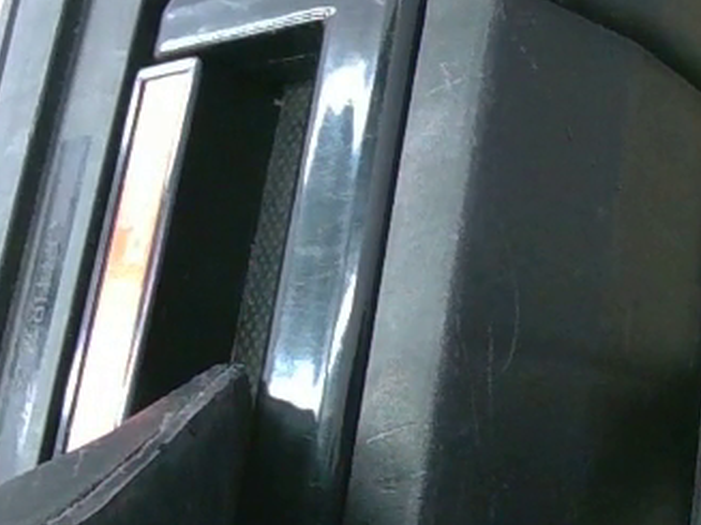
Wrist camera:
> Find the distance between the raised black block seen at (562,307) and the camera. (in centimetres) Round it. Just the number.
13
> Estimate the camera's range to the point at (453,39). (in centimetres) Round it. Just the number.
13
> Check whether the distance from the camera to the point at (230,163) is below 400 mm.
yes
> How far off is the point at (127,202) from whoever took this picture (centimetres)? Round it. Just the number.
18
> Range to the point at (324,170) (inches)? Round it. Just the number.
6
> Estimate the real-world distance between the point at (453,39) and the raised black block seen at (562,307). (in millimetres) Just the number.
42
